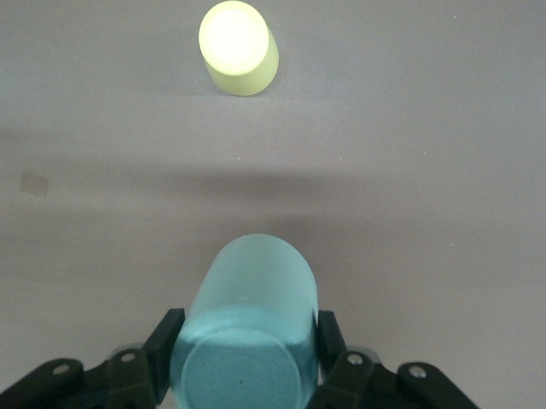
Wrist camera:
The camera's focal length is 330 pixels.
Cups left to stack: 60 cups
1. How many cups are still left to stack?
There are 60 cups left to stack.
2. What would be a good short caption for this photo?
A robot gripper holds a light blue cup while a pale yellow-green one stands on the grey surface ahead.
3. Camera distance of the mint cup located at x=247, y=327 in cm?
~12.2 centimetres.
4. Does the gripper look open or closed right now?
It looks closed on an object, with its fingers pressed against both sides.
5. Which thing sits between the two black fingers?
The light blue cup is between the two black fingers.
